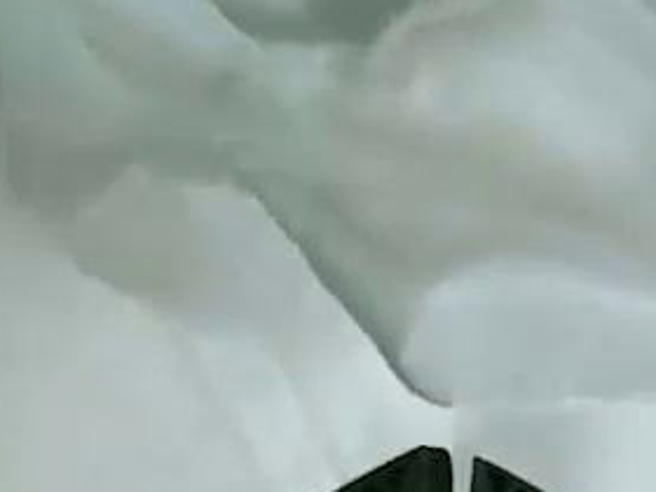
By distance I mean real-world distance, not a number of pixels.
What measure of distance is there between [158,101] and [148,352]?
4.2 centimetres

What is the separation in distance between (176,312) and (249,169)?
2.8 cm

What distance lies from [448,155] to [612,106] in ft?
0.086

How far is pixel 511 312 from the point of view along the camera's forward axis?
169 mm

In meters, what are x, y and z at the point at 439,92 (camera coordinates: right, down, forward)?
(0.017, -0.023, 0.161)

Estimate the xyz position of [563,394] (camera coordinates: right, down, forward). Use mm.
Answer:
(39, 25, 174)

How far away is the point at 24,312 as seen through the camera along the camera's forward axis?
0.184 metres

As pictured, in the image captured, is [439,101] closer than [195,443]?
Yes

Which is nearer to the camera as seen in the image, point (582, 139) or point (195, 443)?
point (582, 139)

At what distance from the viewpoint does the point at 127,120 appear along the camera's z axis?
0.560 feet

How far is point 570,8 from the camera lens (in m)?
0.154

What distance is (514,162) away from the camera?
0.533 ft

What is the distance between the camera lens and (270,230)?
0.565 feet

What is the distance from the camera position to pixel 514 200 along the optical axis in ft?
0.539

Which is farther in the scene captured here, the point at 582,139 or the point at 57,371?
the point at 57,371

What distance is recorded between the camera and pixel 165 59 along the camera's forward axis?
0.167 metres

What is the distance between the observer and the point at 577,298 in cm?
16.6

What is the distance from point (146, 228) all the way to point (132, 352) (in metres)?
0.022

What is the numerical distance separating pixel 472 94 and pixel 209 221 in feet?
0.152

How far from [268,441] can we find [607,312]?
63 mm

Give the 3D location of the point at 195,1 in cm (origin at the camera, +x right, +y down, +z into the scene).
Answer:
(-1.9, -3.5, 16.3)
